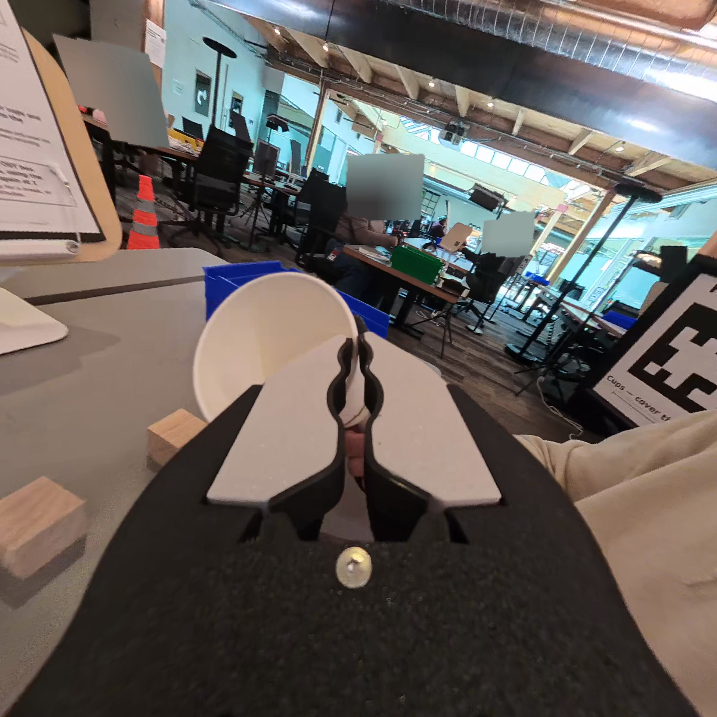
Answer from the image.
From this vantage point, how far off is the grey bench located at x=97, y=388?
A) 0.153 meters
B) 0.230 meters
C) 0.520 meters
D) 0.346 meters
Answer:
D
Depth-wise, the spot at pixel x=71, y=312 or the white paper cup located at x=267, y=341: which comes first?
A) the white paper cup located at x=267, y=341
B) the spot at pixel x=71, y=312
Answer:
A
Estimate the distance between the camera and the sign located at x=679, y=349.
A) 0.521 meters
B) 2.158 meters
C) 1.060 meters
D) 0.256 meters
Answer:
A
distance camera the spot at pixel x=312, y=201
A) 1.488 meters
B) 0.980 meters
C) 2.261 meters
Answer:
C
How far is the spot at pixel x=605, y=435 from where the picture was taken?
A) 2.590 meters
B) 4.234 meters
C) 1.584 meters
Answer:
A
Is the spot at pixel x=683, y=56 or the spot at pixel x=426, y=415 the nearer one?
A) the spot at pixel x=683, y=56
B) the spot at pixel x=426, y=415
Answer:
B
Okay, the spot at pixel x=180, y=366 versus the spot at pixel x=683, y=180: which one's closer to the camera?
A) the spot at pixel x=180, y=366
B) the spot at pixel x=683, y=180
Answer:
A
